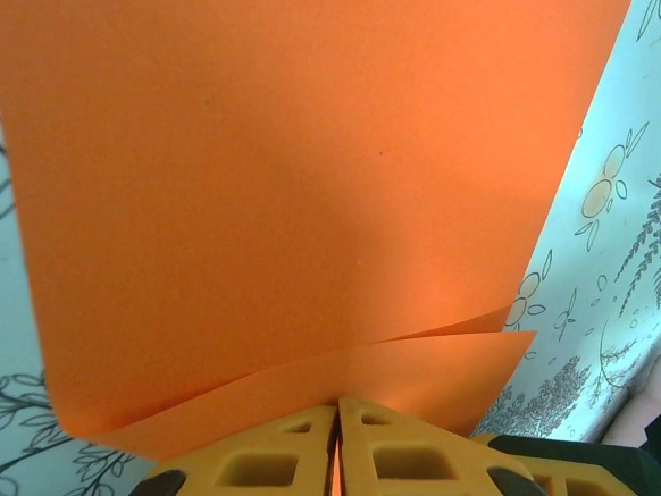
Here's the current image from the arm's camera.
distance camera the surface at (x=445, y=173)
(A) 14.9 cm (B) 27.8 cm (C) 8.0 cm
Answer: C
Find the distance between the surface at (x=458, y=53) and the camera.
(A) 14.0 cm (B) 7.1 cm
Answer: B
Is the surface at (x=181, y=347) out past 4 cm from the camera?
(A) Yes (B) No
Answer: A
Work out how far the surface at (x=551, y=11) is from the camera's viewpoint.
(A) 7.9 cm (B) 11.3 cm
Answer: A
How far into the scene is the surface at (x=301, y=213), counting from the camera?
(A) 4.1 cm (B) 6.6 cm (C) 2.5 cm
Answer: B
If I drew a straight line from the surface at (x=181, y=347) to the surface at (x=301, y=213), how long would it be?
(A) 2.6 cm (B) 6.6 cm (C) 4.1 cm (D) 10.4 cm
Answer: A
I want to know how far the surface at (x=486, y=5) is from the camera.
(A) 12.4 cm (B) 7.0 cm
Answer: B
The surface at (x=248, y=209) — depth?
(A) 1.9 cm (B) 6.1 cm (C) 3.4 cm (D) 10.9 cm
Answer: B
